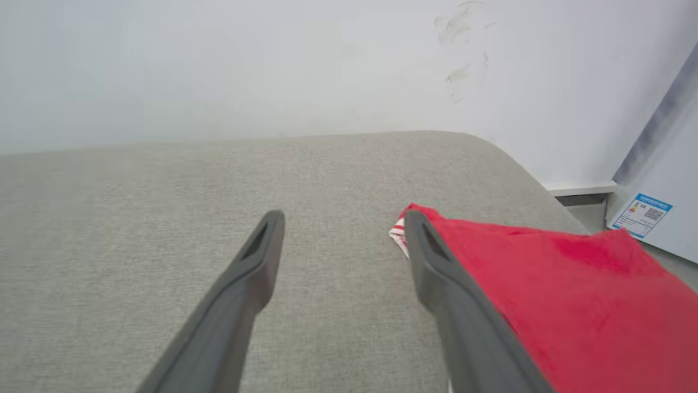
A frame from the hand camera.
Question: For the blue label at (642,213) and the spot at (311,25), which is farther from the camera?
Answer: the blue label at (642,213)

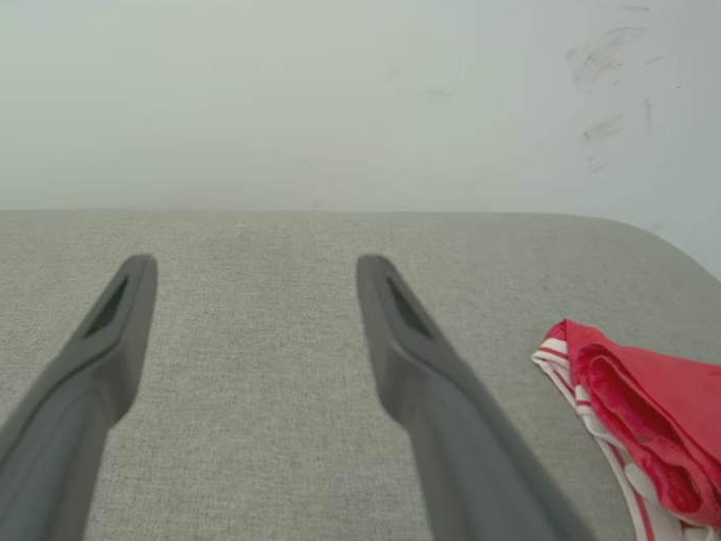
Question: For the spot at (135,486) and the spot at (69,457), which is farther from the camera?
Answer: the spot at (135,486)

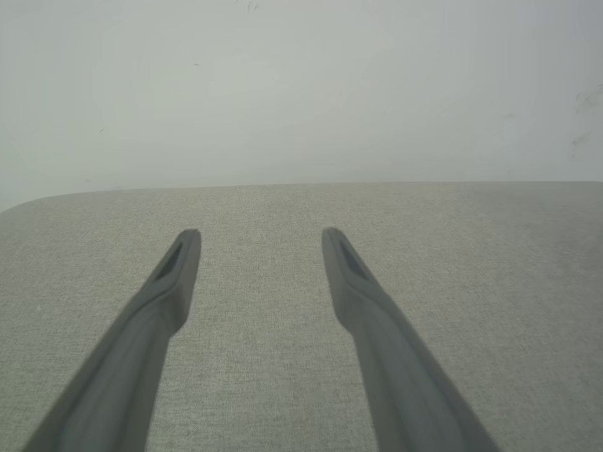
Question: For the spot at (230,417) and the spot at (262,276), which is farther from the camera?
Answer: the spot at (262,276)

